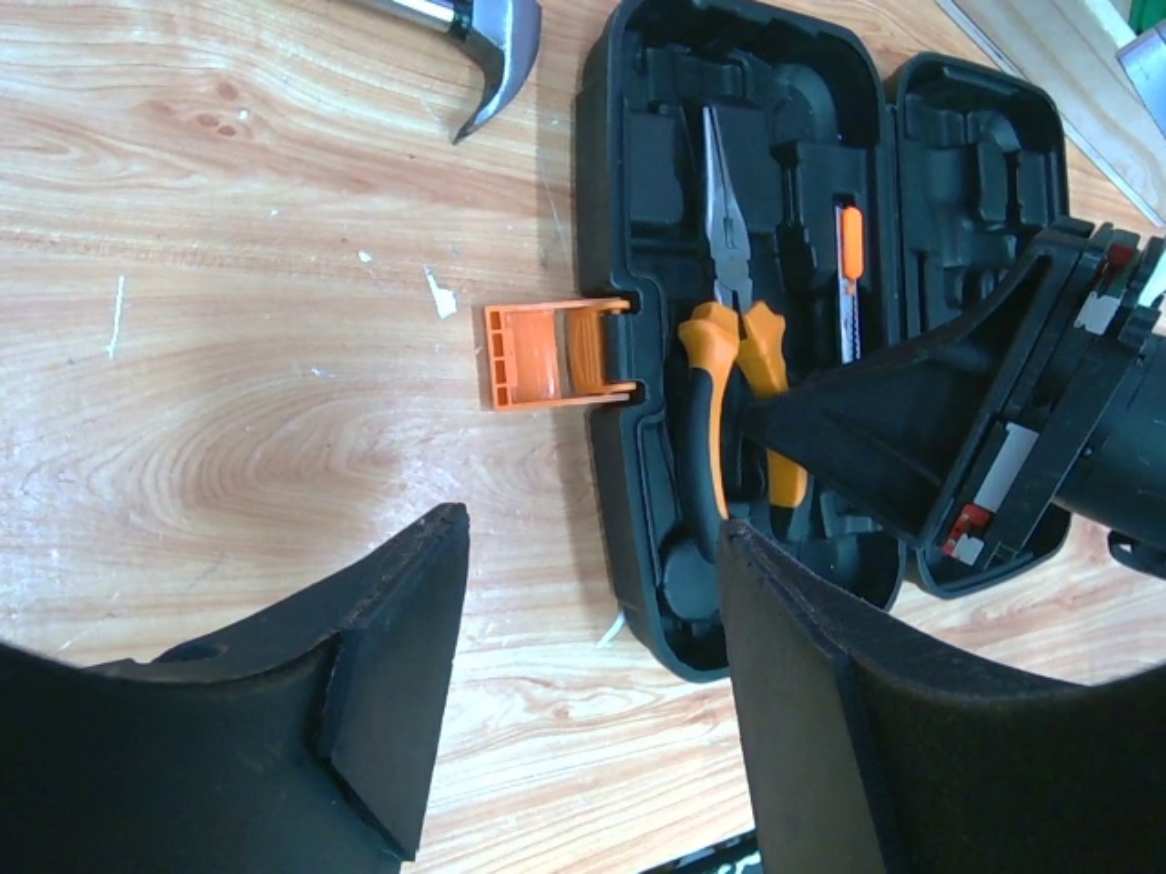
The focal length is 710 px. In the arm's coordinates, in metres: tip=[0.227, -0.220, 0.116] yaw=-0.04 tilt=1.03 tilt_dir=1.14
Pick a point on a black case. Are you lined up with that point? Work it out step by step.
Black case: pixel (950, 164)
Where the gripper would land if lowered vertically: (427, 506)
Error right in the picture ≈ 0.260 m
Error up in the picture ≈ 0.174 m
Picture right, in the arm's axes = (cos(yaw), sin(yaw)) = (cos(-0.04), sin(-0.04)) = (0.999, -0.040)
Picture up, in the arm's axes = (-sin(yaw), cos(yaw)) = (0.040, 0.999)
Move = error right × picture right + error up × picture up = 0.260 × (0.999, -0.040) + 0.174 × (0.040, 0.999) = (0.267, 0.163) m
Goal = tip + move = (0.227, -0.220) + (0.267, 0.163) = (0.494, -0.057) m
Length of the move = √(0.267² + 0.163²) = 0.313 m
Lined up (within 0.02 m)? 0.313 ≥ 0.02, so no
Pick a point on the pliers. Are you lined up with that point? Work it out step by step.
Pliers: pixel (731, 332)
Where the gripper would land if lowered vertically: (427, 506)
Error right in the picture ≈ 0.095 m
Error up in the picture ≈ 0.064 m
Picture right, in the arm's axes = (cos(yaw), sin(yaw)) = (cos(-0.04), sin(-0.04)) = (0.999, -0.040)
Picture up, in the arm's axes = (-sin(yaw), cos(yaw)) = (0.040, 0.999)
Move = error right × picture right + error up × picture up = 0.095 × (0.999, -0.040) + 0.064 × (0.040, 0.999) = (0.097, 0.060) m
Goal = tip + move = (0.227, -0.220) + (0.097, 0.060) = (0.324, -0.160) m
Length of the move = √(0.097² + 0.060²) = 0.114 m
Lined up (within 0.02 m)? 0.114 ≥ 0.02, so no
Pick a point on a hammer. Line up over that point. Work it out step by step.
Hammer: pixel (496, 31)
Where the gripper would land if lowered vertically: (427, 506)
Error right in the picture ≈ 0.009 m
Error up in the picture ≈ 0.154 m
Picture right, in the arm's axes = (cos(yaw), sin(yaw)) = (cos(-0.04), sin(-0.04)) = (0.999, -0.040)
Picture up, in the arm's axes = (-sin(yaw), cos(yaw)) = (0.040, 0.999)
Move = error right × picture right + error up × picture up = 0.009 × (0.999, -0.040) + 0.154 × (0.040, 0.999) = (0.015, 0.153) m
Goal = tip + move = (0.227, -0.220) + (0.015, 0.153) = (0.242, -0.067) m
Length of the move = √(0.015² + 0.153²) = 0.154 m
Lined up to begin with (within 0.02 m)? 0.154 ≥ 0.02, so no
